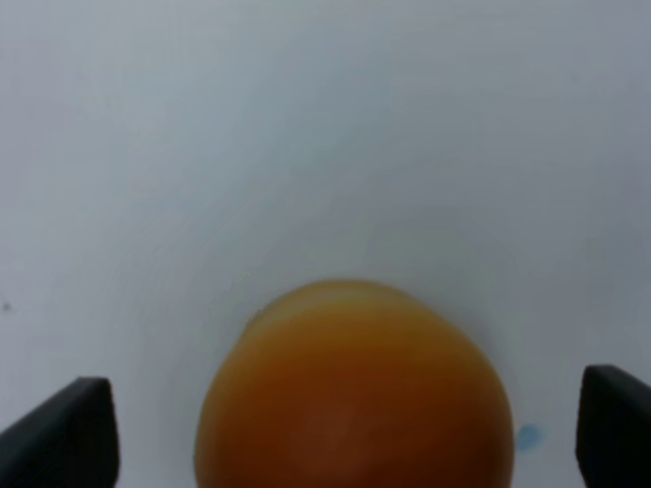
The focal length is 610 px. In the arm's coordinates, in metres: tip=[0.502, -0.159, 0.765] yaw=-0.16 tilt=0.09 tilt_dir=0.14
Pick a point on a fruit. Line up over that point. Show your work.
Fruit: pixel (351, 390)
Spot straight below the gripper: (347, 405)
Error right in the picture ~ 0.000 m
Error up in the picture ~ 0.004 m
Picture right, in the arm's axes = (cos(yaw), sin(yaw)) = (cos(-0.16), sin(-0.16)) = (0.987, -0.159)
Picture up, in the arm's axes = (-sin(yaw), cos(yaw)) = (0.159, 0.987)
Move = error right * picture right + error up * picture up = 0.000 * (0.987, -0.159) + 0.004 * (0.159, 0.987) = (0.001, 0.004) m
New position = tip + move = (0.502, -0.159) + (0.001, 0.004) = (0.503, -0.155) m
Distance to move = sqrt(0.001**2 + 0.004**2) = 0.004 m
Already lined up (within 0.02 m)? 0.004 < 0.02, so yes
